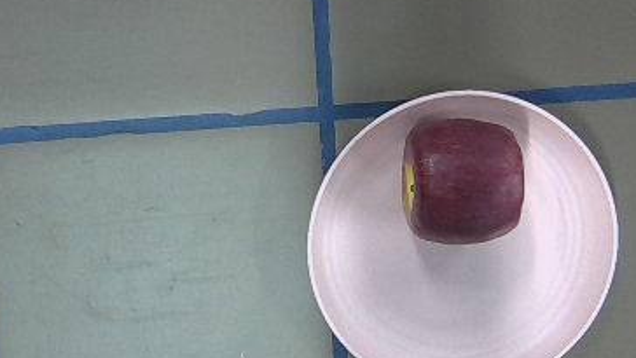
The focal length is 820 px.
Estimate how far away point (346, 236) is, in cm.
53.6
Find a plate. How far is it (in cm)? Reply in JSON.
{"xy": [446, 320], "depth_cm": 55.0}
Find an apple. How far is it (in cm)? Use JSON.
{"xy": [462, 163], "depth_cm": 45.8}
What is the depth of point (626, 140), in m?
0.534
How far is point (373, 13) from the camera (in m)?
0.517
